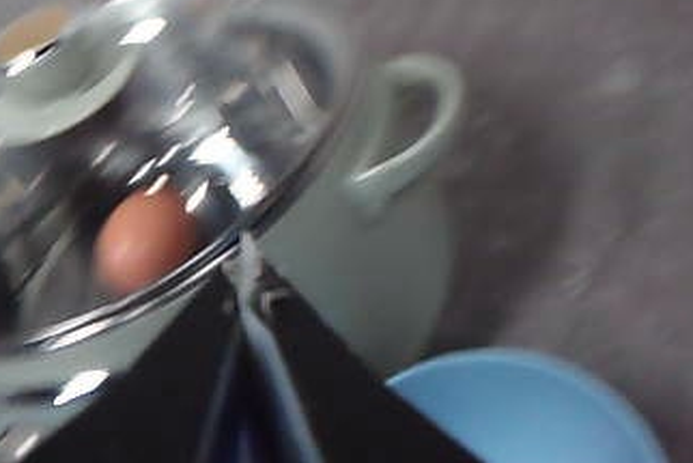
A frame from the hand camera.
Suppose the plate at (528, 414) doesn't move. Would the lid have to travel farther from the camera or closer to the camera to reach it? closer
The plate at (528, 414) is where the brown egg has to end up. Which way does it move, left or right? right
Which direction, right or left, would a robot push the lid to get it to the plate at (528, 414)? right
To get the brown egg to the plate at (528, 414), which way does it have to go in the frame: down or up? down
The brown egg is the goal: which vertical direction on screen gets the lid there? down
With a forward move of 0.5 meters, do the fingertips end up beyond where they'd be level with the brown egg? yes
